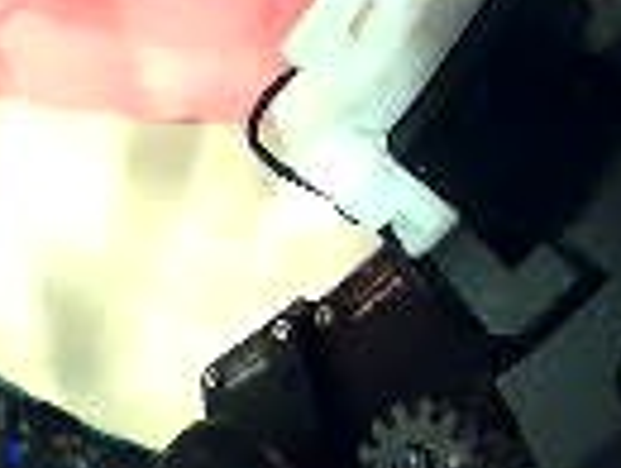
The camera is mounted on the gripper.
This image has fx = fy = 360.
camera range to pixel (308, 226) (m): 0.234
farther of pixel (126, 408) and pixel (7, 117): pixel (126, 408)
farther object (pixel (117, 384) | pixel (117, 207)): pixel (117, 384)
